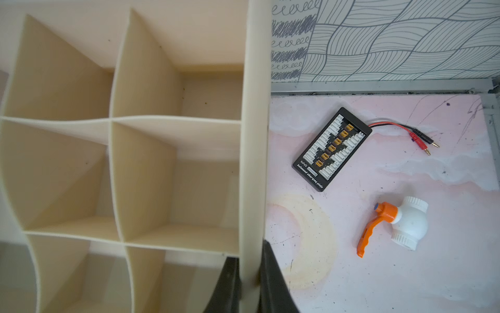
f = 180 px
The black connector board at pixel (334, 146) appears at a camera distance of 0.322 m.
